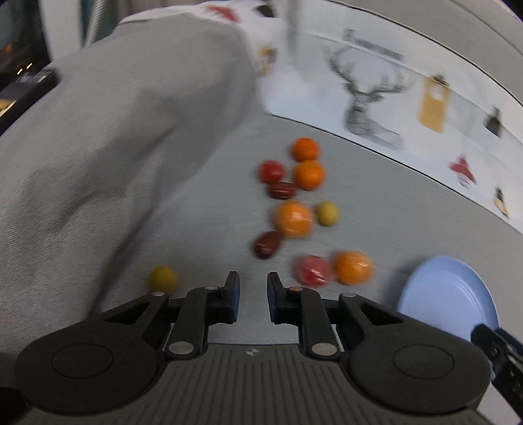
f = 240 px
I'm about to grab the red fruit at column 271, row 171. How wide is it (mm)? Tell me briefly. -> It's about 32mm across.
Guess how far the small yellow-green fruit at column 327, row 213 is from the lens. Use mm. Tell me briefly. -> Maybe 261mm.
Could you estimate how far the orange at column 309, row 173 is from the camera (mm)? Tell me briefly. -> Approximately 284mm.
